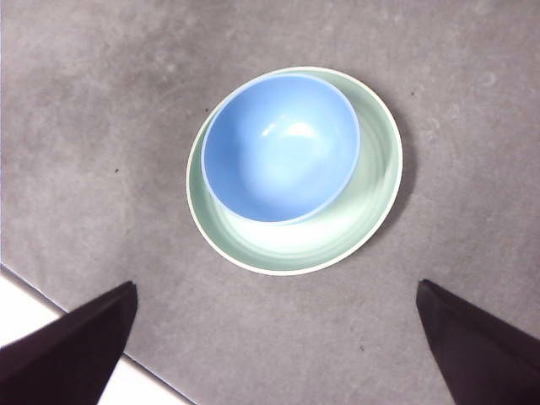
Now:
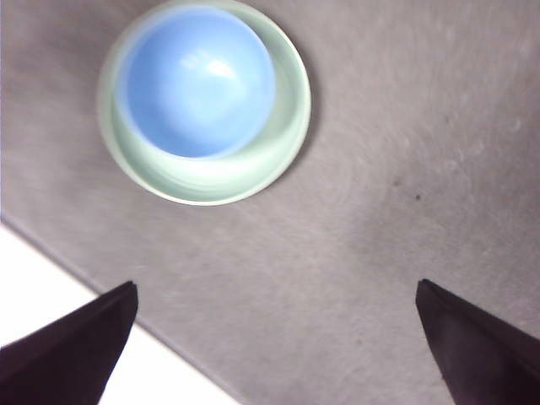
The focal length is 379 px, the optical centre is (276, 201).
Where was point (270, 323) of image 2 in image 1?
[260, 341]
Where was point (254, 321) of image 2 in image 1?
[243, 342]
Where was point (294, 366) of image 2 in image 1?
[292, 388]
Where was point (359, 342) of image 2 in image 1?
[361, 348]
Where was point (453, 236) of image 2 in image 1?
[446, 208]
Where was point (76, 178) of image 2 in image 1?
[73, 228]
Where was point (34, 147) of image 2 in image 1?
[39, 208]
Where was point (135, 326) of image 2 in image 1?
[128, 364]
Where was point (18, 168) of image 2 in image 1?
[27, 229]
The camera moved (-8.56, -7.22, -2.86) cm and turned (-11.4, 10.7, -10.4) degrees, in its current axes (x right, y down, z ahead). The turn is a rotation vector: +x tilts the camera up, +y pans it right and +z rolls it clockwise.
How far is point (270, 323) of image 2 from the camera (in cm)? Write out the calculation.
Match in image 1: (260, 341)
Lens distortion: small
Corrected for the turn = (260, 341) rotated by (11.4, -10.7, 10.4) degrees = (172, 252)
Shift in x = 172 − 270 = -98 px
Pixels from centre = 172 − 276 = -104 px
Depth = (focal length × move right − pixels from centre × move ahead) ÷ shift = (379 × (-8.56) − (-104) × (-2.86)) ÷ (-98) = (-3244.24 − 297.44) ÷ (-98) = -3541.68 ÷ (-98) = 36.1 cm
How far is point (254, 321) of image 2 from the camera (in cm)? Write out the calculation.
Match in image 1: (243, 342)
Lens distortion: small
Corrected for the turn = (243, 342) rotated by (11.4, -10.7, 10.4) degrees = (155, 251)
Shift in x = 155 − 254 = -99 px
Pixels from centre = 155 − 276 = -121 px
Depth = (focal length × move right − pixels from centre × move ahead) ÷ shift = (379 × (-8.56) − (-121) × (-2.86)) ÷ (-99) = (-3244.24 − 346.06) ÷ (-99) = -3590.3 ÷ (-99) = 36.3 cm
